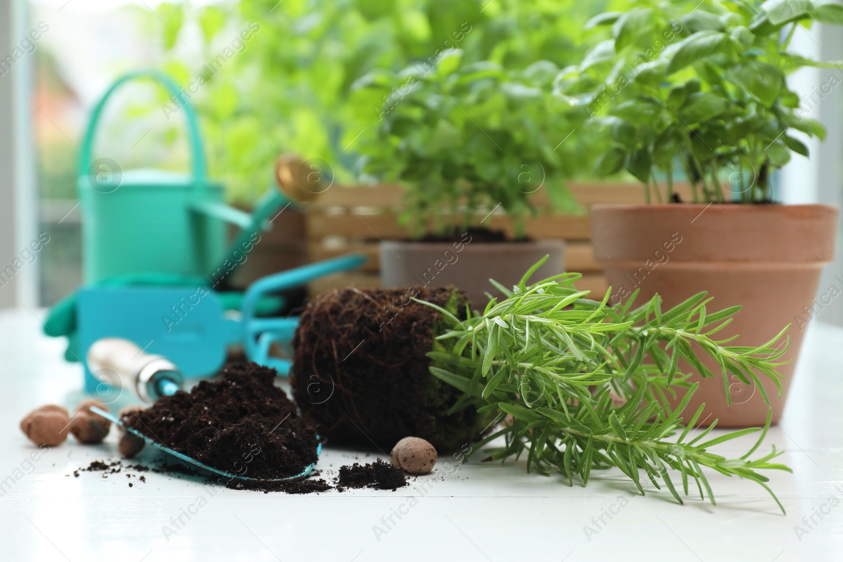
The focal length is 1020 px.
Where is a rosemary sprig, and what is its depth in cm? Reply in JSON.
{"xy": [581, 373], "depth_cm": 55.0}
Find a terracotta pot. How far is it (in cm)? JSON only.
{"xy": [727, 273], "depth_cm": 60.8}
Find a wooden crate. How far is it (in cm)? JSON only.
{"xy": [383, 206], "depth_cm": 92.0}
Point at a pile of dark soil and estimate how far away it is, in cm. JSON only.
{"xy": [234, 424], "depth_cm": 54.6}
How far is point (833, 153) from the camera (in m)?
1.18
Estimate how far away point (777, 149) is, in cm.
58.5
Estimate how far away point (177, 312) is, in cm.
77.7
